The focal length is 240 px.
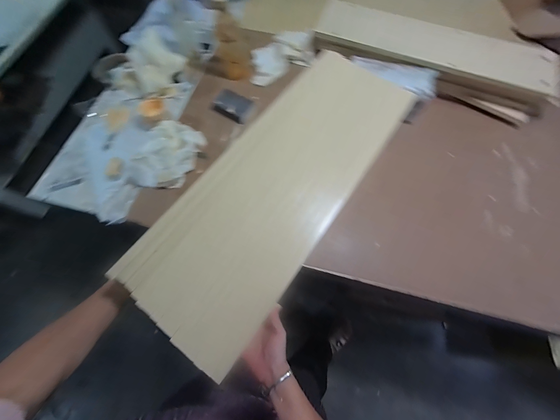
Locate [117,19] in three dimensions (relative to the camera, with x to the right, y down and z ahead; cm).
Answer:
(-96.6, -112.9, 142.9)

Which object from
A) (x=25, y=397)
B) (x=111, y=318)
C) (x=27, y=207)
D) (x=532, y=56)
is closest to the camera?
(x=25, y=397)

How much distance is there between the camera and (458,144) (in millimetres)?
668

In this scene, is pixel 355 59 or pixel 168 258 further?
pixel 355 59

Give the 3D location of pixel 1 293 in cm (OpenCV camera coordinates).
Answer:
(-167.5, 50.2, 144.9)

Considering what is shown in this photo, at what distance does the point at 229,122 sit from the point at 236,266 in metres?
0.45

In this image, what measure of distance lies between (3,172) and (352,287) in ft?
5.92

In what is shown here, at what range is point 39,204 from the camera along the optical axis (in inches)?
56.60

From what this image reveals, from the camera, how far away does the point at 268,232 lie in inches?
15.55

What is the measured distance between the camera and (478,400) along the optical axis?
140.5cm

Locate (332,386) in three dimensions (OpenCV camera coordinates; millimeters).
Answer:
(266, 892, 1215)

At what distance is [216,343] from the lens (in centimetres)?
33.7

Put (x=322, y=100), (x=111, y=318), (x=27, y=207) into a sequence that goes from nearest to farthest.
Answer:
(x=111, y=318)
(x=322, y=100)
(x=27, y=207)

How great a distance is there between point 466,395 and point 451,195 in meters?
1.48

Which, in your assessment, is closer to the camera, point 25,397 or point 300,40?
point 25,397

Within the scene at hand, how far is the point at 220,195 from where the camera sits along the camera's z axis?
419 millimetres

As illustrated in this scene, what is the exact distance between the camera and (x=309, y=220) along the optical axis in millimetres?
400

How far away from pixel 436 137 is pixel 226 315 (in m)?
0.72

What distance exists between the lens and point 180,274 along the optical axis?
0.38 m

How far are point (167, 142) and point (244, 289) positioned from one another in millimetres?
440

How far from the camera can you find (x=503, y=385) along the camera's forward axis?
155.0 centimetres

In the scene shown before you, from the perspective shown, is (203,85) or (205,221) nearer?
(205,221)

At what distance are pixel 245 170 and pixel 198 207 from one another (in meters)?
0.11
